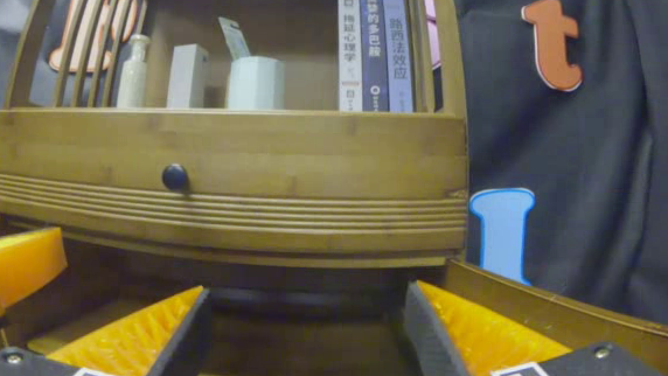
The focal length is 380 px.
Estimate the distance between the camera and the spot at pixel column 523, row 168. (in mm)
797 millimeters
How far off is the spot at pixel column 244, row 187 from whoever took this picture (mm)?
332 millimeters
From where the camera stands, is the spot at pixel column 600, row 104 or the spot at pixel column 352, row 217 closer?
The spot at pixel column 352, row 217
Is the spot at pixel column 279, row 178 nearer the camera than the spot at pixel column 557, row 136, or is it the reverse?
The spot at pixel column 279, row 178
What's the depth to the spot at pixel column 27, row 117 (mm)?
320 millimeters
